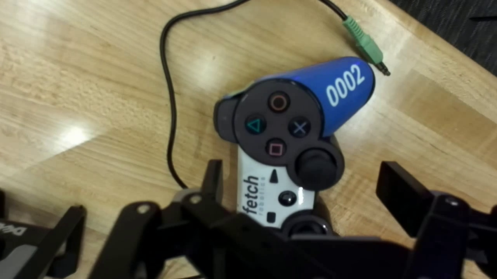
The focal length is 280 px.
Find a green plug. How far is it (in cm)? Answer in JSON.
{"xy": [366, 45], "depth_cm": 17.2}
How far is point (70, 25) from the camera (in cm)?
16.9
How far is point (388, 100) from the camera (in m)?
0.195
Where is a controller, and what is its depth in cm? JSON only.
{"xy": [282, 116], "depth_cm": 14.8}
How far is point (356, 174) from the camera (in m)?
0.213
